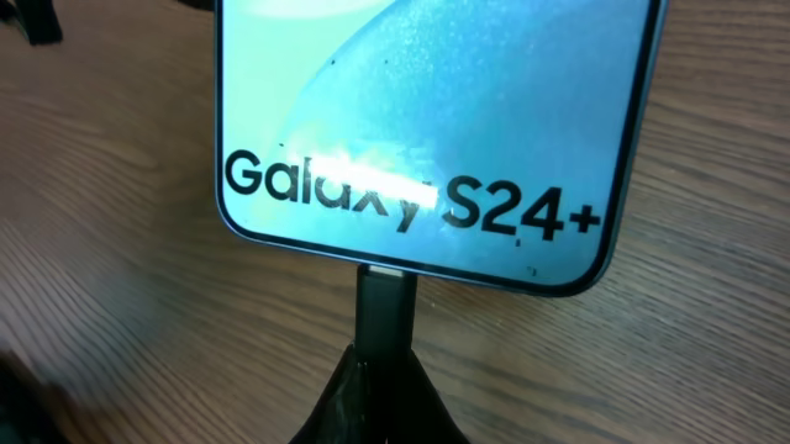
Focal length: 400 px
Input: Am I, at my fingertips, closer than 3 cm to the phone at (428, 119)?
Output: nope
